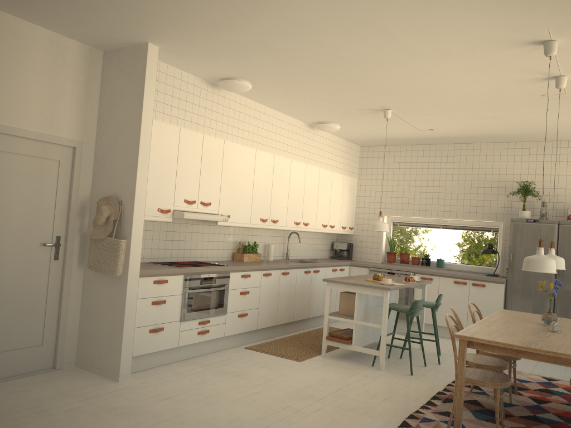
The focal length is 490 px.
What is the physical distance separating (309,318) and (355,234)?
6.75 feet

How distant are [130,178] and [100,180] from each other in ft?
1.35

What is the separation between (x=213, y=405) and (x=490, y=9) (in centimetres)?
341

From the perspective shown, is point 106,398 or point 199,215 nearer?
point 106,398

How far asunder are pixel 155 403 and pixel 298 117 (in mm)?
4197

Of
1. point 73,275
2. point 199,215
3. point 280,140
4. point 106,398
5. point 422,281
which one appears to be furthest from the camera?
point 280,140

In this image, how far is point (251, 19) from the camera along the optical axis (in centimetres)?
361

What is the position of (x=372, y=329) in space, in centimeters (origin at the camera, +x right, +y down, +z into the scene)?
(101, 138, 573)

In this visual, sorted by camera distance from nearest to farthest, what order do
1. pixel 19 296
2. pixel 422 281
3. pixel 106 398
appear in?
1. pixel 106 398
2. pixel 19 296
3. pixel 422 281

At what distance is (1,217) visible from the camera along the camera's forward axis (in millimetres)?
3923

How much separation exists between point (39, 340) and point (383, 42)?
378 cm

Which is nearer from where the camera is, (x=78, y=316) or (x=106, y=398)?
(x=106, y=398)

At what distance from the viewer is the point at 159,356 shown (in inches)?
184

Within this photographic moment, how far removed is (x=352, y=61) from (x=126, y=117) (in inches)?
80.2

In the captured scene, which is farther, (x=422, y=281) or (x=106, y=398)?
(x=422, y=281)

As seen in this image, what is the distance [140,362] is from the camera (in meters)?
4.47

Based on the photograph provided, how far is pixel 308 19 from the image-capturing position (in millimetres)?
3538

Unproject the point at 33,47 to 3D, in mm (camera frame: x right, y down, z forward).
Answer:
(-2060, -1329, 4037)

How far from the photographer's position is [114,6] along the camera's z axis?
11.7 feet

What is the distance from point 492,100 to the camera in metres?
5.21

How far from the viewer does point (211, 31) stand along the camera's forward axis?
3902 mm

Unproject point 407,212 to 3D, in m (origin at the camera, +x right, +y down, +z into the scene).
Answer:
(1.97, 0.03, 8.01)

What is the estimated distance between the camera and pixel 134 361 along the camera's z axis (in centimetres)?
441
